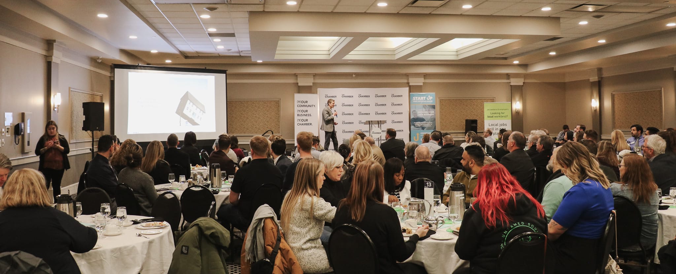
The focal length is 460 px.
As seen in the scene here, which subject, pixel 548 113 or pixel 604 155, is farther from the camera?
pixel 548 113

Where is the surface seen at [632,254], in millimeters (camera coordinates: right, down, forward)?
(2287, 914, 3537)

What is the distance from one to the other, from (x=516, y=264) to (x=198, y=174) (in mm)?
4342

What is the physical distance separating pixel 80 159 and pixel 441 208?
8838mm

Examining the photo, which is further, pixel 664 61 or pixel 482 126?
pixel 482 126

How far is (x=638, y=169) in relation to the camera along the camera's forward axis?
3.55 m

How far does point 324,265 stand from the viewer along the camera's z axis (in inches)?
111

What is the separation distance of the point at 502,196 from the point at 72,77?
31.1ft

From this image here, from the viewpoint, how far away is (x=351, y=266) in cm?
253

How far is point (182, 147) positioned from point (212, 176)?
2103 millimetres

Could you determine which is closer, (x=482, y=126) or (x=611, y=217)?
(x=611, y=217)

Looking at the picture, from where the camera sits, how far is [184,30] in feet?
29.6

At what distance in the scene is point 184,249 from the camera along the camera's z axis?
2.60 meters

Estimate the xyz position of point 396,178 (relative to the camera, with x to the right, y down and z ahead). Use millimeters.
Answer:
(536, 375, 4148)

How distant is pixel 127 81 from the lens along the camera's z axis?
32.5ft

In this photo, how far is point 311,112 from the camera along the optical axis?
44.0ft

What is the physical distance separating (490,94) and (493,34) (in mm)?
6976

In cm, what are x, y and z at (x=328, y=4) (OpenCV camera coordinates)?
(-15, -213, 730)

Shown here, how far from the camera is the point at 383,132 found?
43.8 ft

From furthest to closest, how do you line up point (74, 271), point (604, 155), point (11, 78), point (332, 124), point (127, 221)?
point (332, 124) > point (11, 78) > point (604, 155) > point (127, 221) > point (74, 271)

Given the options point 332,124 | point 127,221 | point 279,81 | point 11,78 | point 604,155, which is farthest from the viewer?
point 279,81

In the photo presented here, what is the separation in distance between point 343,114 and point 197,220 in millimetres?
10850

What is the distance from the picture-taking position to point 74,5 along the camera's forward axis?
6.57 meters
